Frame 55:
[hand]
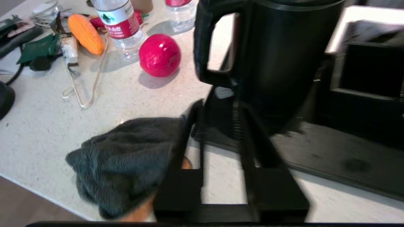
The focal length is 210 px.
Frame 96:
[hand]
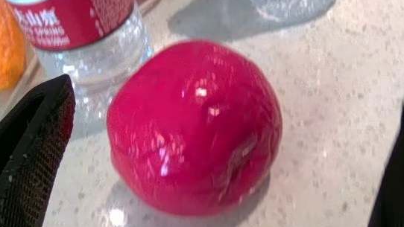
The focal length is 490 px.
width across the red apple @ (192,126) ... 7.7 centimeters
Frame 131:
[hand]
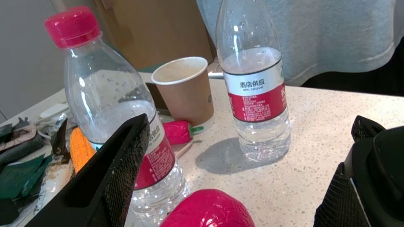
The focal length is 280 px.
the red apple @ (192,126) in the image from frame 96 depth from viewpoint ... 19.5 centimeters
